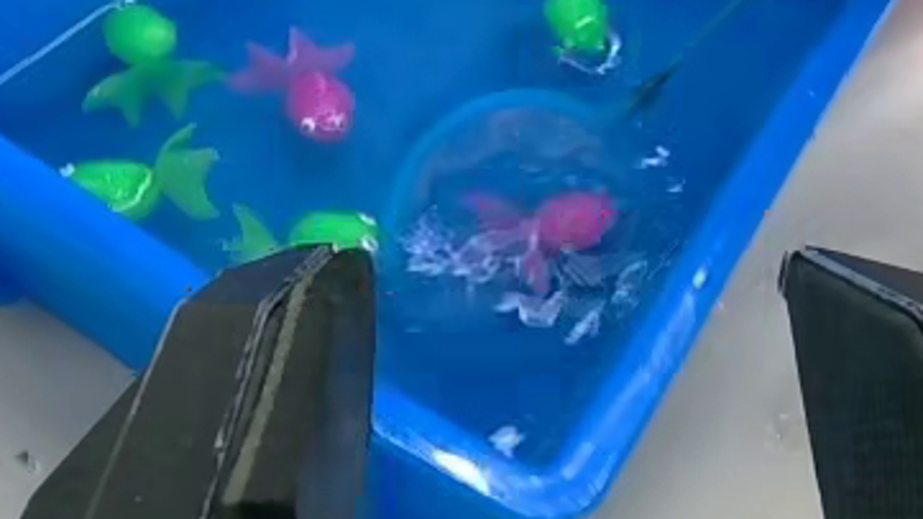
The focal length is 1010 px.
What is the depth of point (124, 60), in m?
0.246
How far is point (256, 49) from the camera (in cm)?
25.8
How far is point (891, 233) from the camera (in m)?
0.303
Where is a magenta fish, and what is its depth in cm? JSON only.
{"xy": [573, 218], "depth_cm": 25.4}
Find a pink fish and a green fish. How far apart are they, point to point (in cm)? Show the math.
Pink fish: at (318, 95), depth ≈ 25.5 cm
Green fish: at (129, 185), depth ≈ 22.8 cm
Offset across the image ≈ 4.6 cm
Depth offset = 25.5 − 22.8 = 2.7 cm
Total distance = √(offset across the image² + depth offset²) = √(4.6² + 2.7²) = 5.3 cm
